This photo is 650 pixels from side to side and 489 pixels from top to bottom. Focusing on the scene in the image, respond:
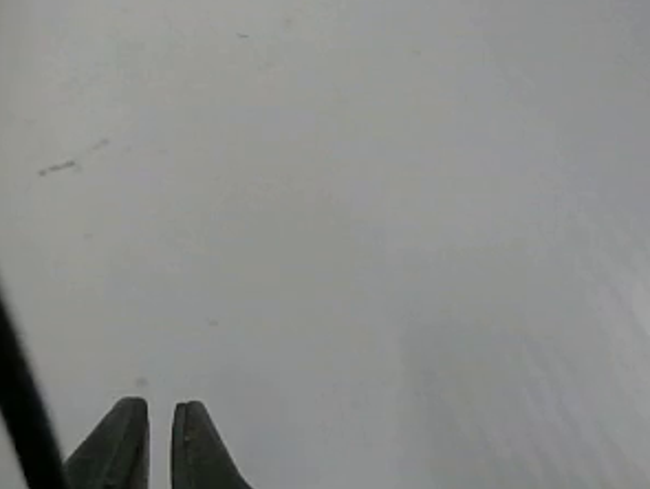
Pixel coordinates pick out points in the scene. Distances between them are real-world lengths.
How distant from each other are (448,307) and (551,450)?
4.3 centimetres

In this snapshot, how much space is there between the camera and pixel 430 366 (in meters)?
0.204

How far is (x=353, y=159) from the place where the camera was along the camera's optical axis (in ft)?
0.820

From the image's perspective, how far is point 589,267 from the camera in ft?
0.638

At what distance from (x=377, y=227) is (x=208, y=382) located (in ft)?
0.209

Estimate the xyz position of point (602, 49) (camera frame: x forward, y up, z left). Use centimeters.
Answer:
(22.0, 4.6, -6.5)

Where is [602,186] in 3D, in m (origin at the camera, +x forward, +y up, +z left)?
(0.202, 0.012, -0.060)

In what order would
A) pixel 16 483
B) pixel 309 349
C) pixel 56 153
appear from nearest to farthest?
pixel 309 349 < pixel 16 483 < pixel 56 153

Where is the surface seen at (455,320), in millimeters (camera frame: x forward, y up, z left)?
(207, -18, -29)

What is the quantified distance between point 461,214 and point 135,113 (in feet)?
0.518

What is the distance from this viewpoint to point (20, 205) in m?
0.348

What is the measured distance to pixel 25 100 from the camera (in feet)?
1.280

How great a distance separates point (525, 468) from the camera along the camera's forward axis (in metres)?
0.180

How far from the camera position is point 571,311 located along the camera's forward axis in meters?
0.191

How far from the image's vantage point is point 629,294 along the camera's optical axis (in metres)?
0.187

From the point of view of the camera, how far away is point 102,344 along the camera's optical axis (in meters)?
0.276

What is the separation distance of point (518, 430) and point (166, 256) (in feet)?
0.444

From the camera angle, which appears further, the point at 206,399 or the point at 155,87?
the point at 155,87

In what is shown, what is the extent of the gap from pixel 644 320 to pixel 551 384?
2.2cm

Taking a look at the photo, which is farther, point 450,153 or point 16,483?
point 16,483

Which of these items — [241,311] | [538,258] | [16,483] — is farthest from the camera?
[16,483]

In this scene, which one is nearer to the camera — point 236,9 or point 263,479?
point 263,479

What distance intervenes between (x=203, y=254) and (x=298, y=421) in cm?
7.3
